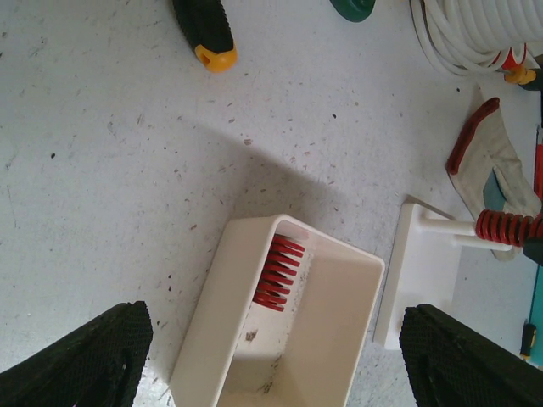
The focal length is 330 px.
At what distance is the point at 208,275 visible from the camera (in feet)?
0.79

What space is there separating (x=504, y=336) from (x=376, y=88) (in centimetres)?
48.9

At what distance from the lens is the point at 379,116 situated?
34.3cm

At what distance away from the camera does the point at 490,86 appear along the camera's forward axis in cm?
47.1

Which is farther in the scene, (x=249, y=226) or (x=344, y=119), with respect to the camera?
(x=344, y=119)

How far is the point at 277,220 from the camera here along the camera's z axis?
190mm

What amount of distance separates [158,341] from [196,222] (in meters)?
0.09

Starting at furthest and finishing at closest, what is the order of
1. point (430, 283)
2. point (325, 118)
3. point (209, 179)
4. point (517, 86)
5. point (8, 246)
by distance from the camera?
1. point (517, 86)
2. point (430, 283)
3. point (325, 118)
4. point (209, 179)
5. point (8, 246)

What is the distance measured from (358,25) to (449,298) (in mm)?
339

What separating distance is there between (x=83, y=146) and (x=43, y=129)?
0.02 metres

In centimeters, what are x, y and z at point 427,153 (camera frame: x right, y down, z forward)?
(18.0, -6.4, 39.4)

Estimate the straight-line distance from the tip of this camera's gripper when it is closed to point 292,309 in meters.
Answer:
0.21

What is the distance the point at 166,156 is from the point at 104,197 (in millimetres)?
47

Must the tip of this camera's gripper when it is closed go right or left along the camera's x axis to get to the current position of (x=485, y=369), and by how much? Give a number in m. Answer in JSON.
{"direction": "right", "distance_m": 0.037}

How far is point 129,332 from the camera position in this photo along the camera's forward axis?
82mm

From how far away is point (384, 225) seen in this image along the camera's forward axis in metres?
0.36

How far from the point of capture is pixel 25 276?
7.19 inches

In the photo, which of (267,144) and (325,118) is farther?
(325,118)

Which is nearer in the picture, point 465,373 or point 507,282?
point 465,373

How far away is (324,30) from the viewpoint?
295 millimetres

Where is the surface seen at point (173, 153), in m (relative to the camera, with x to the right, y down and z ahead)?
(-0.071, -0.037, 0.225)

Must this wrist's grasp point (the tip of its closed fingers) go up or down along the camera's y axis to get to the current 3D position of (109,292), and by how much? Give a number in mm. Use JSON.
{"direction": "down", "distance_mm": 20}

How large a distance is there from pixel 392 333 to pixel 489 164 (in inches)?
11.00

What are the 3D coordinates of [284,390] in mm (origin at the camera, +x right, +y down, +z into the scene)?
(6, 152, 272)

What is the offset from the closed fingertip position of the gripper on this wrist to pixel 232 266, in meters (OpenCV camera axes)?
(-0.030, 0.004, 0.117)

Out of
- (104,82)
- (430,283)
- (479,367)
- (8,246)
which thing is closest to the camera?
(479,367)

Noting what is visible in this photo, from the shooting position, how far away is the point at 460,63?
1.285 feet
